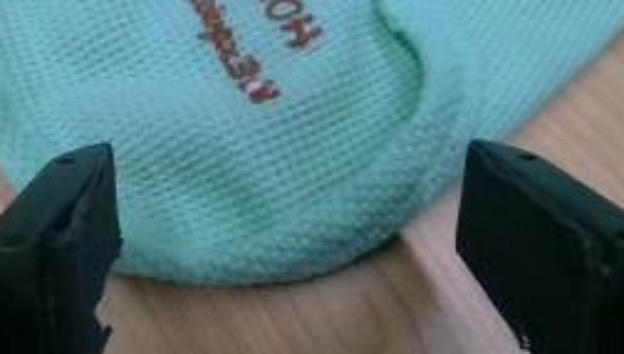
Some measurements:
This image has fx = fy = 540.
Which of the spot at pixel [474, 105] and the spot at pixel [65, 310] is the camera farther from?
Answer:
The spot at pixel [474, 105].
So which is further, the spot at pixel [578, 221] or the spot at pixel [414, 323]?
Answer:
My answer is the spot at pixel [414, 323].
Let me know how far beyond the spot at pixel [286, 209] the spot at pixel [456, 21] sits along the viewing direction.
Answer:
My estimate is 0.020 m.
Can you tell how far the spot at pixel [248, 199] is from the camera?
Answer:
It's 0.113 m away.
